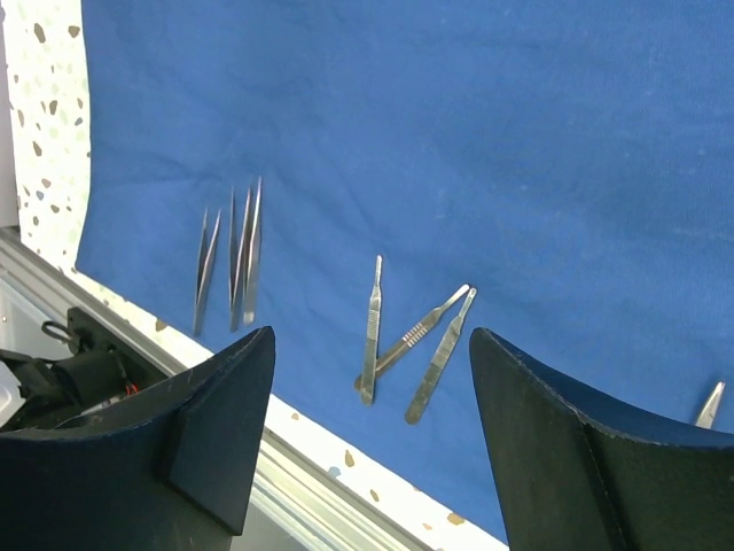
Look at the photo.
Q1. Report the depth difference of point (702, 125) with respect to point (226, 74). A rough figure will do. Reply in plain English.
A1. I'd say -0.13 m.

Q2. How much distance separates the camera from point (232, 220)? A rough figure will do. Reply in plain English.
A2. Close to 0.38 m.

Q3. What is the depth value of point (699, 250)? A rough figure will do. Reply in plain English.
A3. Roughly 0.23 m.

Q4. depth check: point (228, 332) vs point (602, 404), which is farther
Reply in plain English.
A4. Point (228, 332) is the more distant one.

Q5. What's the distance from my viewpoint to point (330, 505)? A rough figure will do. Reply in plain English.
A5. Close to 0.43 m.

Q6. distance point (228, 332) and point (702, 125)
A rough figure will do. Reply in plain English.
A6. About 0.38 m.

